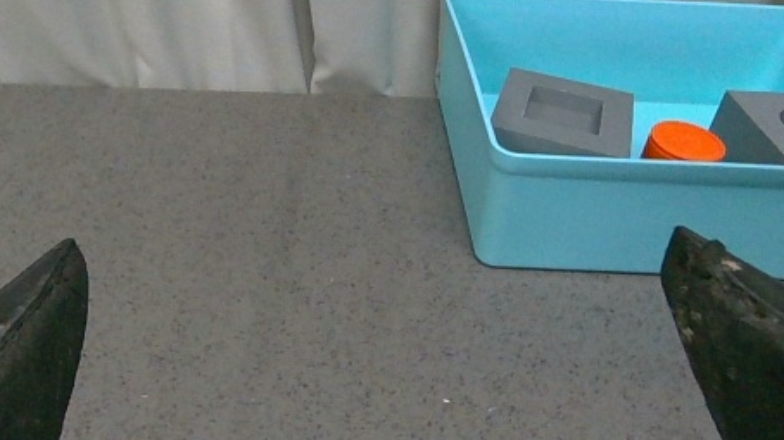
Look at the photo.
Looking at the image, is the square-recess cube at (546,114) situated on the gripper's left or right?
right
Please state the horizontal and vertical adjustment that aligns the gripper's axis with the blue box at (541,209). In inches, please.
right by 5.5 inches and down by 7.5 inches
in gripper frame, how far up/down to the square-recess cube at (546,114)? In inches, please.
down by 6.5 inches
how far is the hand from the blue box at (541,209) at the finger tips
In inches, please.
~14.0 inches
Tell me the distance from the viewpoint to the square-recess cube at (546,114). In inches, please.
~19.1 inches
